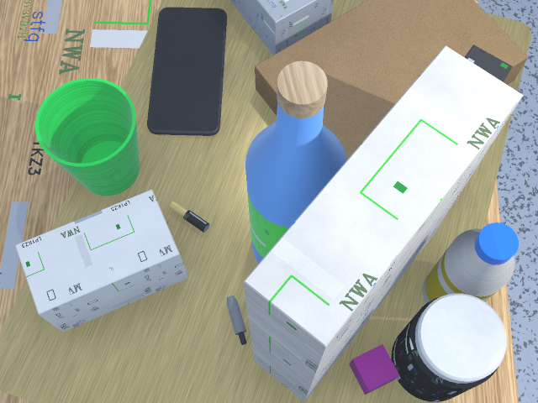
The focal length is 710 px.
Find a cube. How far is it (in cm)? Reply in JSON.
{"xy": [373, 368], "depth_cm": 62.6}
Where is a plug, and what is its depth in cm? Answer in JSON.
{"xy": [236, 318], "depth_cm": 66.3}
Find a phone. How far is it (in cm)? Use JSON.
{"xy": [187, 71], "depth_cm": 76.6}
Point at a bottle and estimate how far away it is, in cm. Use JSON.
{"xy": [290, 156], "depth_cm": 47.9}
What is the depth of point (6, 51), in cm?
78.7
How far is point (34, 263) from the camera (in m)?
0.61
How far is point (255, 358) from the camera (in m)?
0.65
